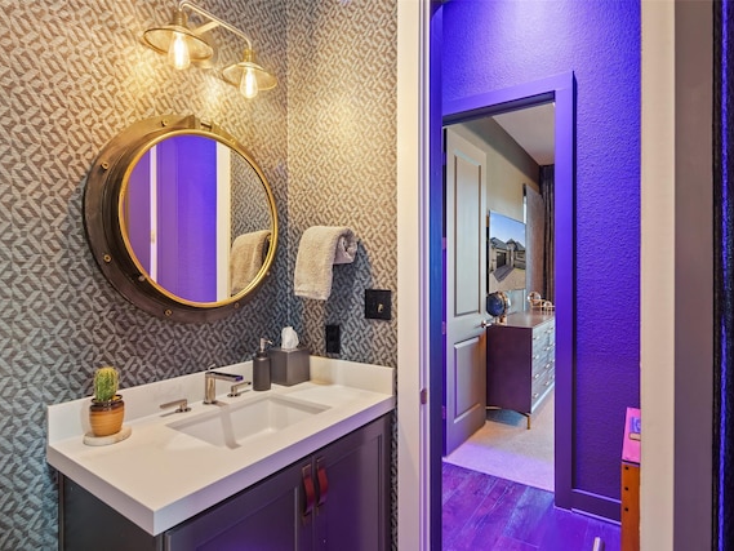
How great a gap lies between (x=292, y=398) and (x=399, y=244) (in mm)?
668

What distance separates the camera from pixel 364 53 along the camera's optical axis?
1.54 meters

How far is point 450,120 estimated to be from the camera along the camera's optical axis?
2576 millimetres

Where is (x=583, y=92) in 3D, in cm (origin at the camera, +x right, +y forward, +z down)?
(114, 215, -96)

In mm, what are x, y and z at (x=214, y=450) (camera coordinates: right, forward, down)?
(-382, 1010, 440)

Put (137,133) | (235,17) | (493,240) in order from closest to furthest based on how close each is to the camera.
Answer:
(137,133), (235,17), (493,240)

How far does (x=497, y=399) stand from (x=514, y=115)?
2582mm

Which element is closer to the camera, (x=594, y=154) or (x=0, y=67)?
(x=0, y=67)

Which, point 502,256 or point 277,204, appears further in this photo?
point 502,256

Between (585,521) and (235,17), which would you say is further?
(585,521)

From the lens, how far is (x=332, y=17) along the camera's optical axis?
162cm

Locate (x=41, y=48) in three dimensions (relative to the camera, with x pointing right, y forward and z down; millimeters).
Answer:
(-848, 1042, -592)

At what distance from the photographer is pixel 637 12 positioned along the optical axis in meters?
1.99

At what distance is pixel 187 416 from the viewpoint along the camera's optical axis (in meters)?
1.25

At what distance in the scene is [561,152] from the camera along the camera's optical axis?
7.23ft

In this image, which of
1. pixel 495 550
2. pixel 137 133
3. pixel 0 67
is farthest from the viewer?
pixel 495 550

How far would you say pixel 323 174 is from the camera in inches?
64.8

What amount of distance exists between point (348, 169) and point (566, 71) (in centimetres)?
146

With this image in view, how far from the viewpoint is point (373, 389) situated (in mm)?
1495

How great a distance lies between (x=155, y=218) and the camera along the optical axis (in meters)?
1.26

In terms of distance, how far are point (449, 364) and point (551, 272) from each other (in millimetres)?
3617

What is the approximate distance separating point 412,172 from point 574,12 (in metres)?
1.57

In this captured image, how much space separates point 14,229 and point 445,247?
2.28m
